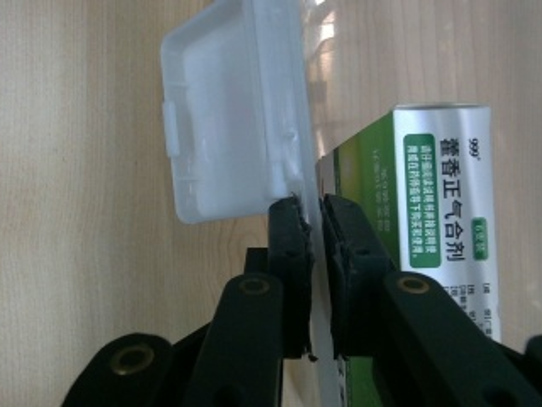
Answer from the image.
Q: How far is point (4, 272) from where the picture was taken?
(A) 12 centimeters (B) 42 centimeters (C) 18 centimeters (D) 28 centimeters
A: C
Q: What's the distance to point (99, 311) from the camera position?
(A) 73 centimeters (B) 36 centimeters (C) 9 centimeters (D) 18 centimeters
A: D
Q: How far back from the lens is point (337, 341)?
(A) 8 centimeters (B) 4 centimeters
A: A
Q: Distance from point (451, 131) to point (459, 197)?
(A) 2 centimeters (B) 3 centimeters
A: A
